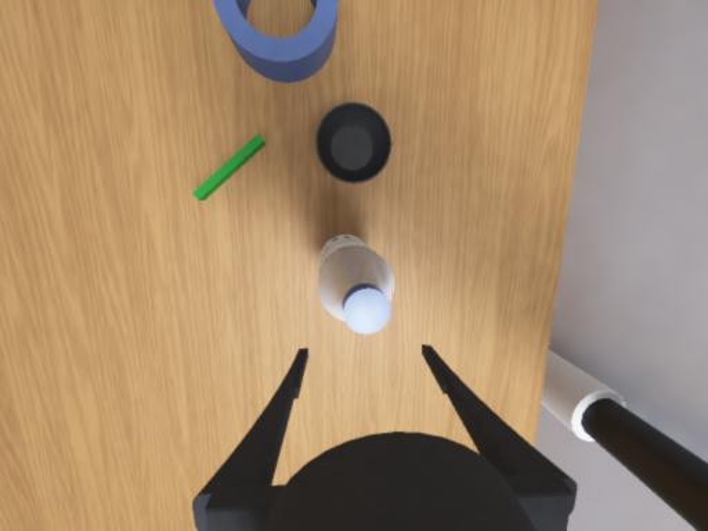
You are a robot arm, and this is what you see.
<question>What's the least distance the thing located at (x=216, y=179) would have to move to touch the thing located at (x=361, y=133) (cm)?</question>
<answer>5.8 cm</answer>
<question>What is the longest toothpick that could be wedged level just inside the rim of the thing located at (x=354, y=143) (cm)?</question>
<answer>8.0 cm</answer>
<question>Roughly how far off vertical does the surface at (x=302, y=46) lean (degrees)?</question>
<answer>89 degrees</answer>
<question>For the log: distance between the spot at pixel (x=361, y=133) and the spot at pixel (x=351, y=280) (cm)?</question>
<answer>21.5 cm</answer>
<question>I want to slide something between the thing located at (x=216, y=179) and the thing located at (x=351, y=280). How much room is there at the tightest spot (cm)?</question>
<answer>13.0 cm</answer>
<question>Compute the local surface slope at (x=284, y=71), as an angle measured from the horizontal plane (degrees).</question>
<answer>90 degrees</answer>
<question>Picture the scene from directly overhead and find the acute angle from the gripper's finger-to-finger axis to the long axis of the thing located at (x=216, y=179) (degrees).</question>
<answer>40 degrees</answer>
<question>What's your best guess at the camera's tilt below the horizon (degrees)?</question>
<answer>77 degrees</answer>
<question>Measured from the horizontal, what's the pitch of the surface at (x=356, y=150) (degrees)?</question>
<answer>0 degrees</answer>
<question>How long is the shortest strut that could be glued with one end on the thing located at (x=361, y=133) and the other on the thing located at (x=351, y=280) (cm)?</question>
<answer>5.9 cm</answer>
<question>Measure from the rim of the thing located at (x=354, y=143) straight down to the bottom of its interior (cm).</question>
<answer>2.2 cm</answer>
